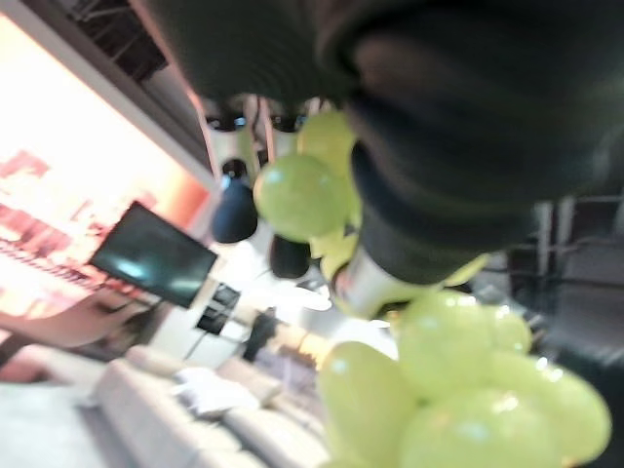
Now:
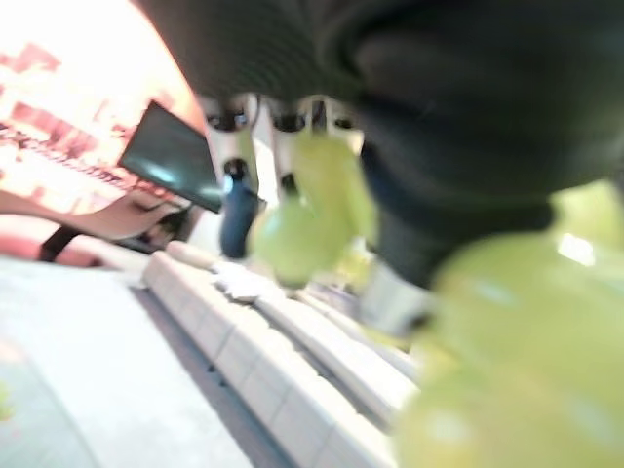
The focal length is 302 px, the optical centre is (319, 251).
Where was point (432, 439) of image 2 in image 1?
out of view
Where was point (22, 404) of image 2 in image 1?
out of view
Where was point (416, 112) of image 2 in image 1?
on the gripper
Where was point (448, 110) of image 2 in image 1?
on the gripper
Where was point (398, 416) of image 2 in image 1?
out of view
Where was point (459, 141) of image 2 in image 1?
on the gripper
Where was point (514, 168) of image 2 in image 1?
on the gripper
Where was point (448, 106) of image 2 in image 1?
on the gripper
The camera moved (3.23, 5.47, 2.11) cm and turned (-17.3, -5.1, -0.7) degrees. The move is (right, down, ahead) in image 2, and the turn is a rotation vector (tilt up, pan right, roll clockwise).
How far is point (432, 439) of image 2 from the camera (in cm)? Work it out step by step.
In image 1: out of view, so can't triangulate
Estimated depth ≈ 5.2 cm
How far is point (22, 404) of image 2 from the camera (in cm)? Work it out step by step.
In image 1: out of view, so can't triangulate
Estimated depth ≈ 59.4 cm
